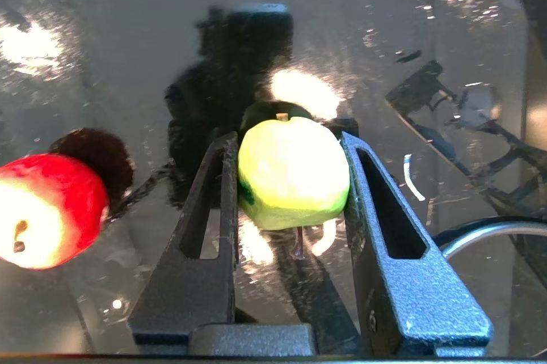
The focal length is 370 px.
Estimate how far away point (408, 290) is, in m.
0.069
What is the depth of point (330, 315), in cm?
14.8
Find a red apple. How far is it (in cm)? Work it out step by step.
Location: (38, 204)
Opposite edges: (15, 161), (65, 261)
Size in pixels = √((65 - 15)² + (261 - 161)²) = 112 px
Physical size ≈ 3.2 cm
Distance from the camera = focal length · physical size / size in pixels = 370 · 3.2 / 112 = 10.6 cm
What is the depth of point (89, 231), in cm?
10.8
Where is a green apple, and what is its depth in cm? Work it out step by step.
Location: (293, 172)
Opposite edges: (286, 120), (298, 226)
Size in pixels = √((298 - 286)² + (226 - 120)²) = 107 px
Physical size ≈ 2.9 cm
Distance from the camera = focal length · physical size / size in pixels = 370 · 2.9 / 107 = 10.0 cm
